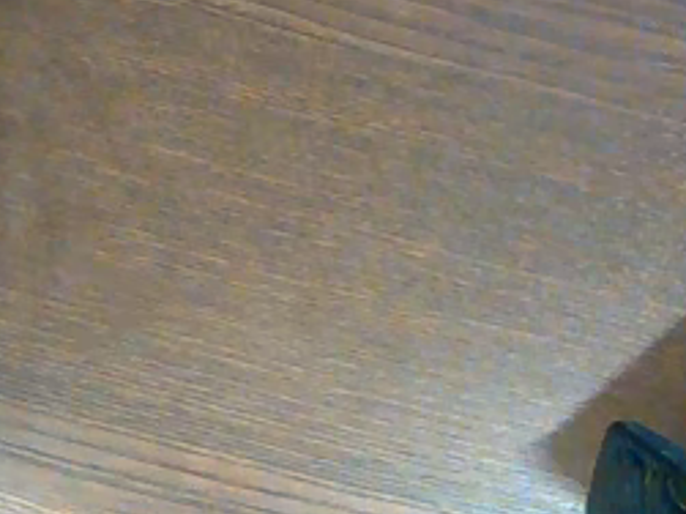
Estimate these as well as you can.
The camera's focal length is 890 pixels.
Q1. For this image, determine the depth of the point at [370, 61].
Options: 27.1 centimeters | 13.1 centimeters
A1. 27.1 centimeters

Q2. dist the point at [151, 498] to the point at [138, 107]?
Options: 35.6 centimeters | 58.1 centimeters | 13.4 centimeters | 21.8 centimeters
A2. 13.4 centimeters

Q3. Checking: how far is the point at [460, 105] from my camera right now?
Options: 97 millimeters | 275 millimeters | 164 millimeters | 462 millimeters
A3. 275 millimeters

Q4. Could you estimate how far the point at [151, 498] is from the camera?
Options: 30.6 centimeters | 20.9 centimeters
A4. 30.6 centimeters

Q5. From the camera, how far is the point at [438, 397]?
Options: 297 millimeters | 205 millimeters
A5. 297 millimeters

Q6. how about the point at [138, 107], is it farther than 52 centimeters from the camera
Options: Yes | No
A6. No

